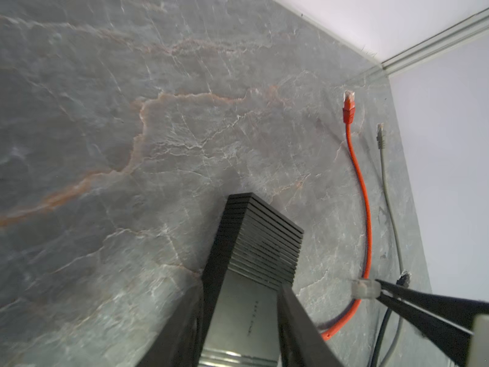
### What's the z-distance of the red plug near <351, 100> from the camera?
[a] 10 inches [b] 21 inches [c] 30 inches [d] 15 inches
a

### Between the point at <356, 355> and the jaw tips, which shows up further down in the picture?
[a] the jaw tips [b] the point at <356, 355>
b

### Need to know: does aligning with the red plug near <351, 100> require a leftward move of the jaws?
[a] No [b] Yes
a

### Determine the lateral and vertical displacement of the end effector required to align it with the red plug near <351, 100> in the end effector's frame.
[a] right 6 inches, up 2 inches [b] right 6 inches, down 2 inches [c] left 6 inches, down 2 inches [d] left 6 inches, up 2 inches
a

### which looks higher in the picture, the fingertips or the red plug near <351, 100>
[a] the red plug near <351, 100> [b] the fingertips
a

